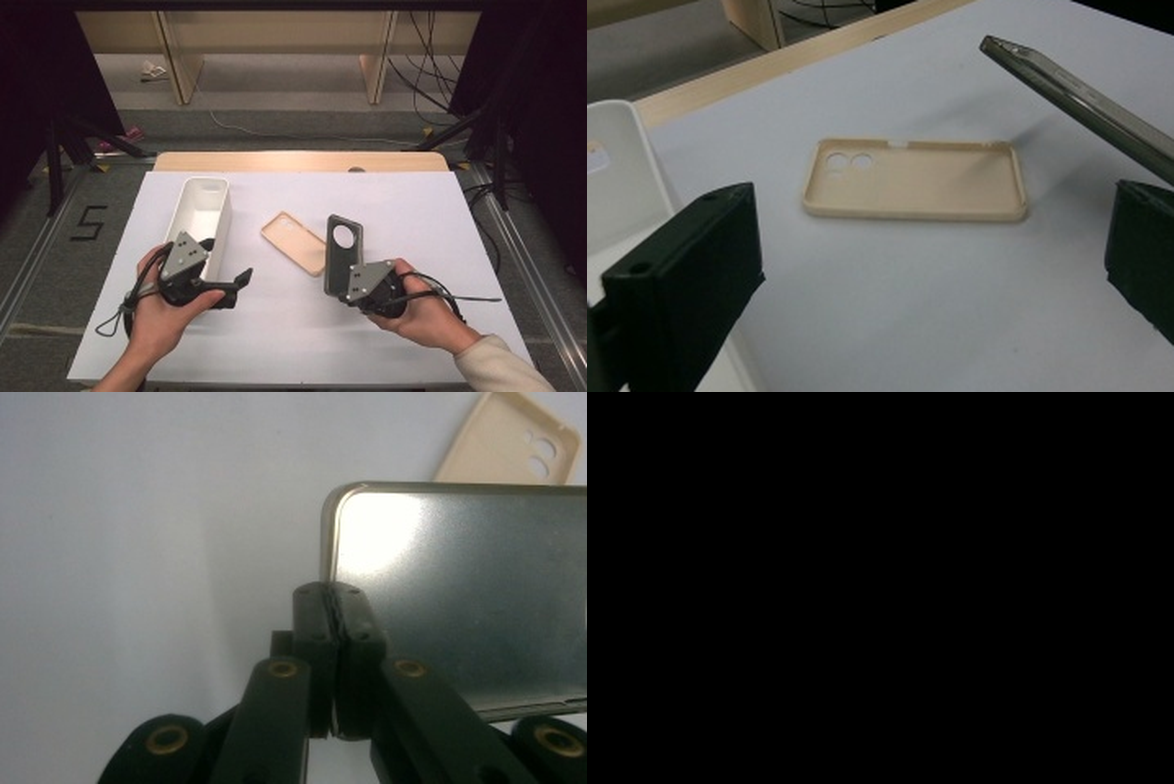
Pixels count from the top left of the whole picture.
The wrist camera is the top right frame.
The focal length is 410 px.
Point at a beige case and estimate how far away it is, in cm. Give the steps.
Location: (913, 182)
Opposite edges: (808, 178), (1022, 183)
Apparent span = sqrt((1022 - 808)^2 + (183 - 178)^2) = 214 px
Actual span: about 17.1 cm
Depth = focal length * actual span / apparent span = 410 * 17.1 / 214 = 32.8 cm
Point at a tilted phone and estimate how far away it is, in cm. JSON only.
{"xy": [1089, 116], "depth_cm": 23.9}
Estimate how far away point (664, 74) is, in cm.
178.4
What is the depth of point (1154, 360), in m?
0.226
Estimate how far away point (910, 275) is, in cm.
26.7
